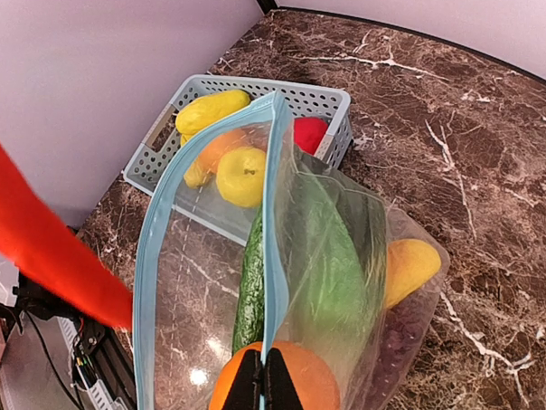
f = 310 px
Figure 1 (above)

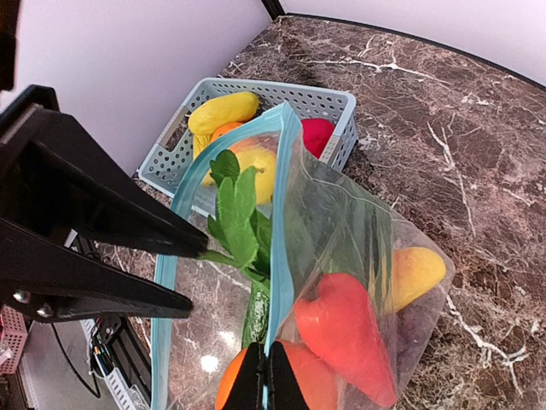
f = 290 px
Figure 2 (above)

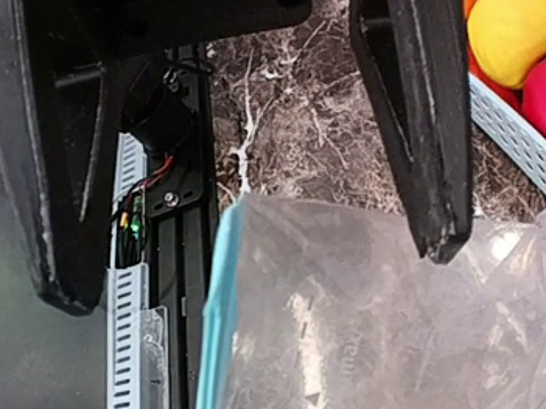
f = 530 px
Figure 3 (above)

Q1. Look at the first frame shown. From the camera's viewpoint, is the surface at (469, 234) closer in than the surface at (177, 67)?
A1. yes

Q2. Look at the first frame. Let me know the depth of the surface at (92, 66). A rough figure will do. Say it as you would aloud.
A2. nineteen inches

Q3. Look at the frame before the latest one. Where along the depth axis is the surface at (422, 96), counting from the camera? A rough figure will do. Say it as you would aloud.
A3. fifteen inches

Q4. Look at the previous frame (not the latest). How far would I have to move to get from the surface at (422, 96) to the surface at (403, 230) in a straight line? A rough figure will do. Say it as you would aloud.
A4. nine inches

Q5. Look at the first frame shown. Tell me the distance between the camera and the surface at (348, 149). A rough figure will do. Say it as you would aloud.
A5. sixteen inches

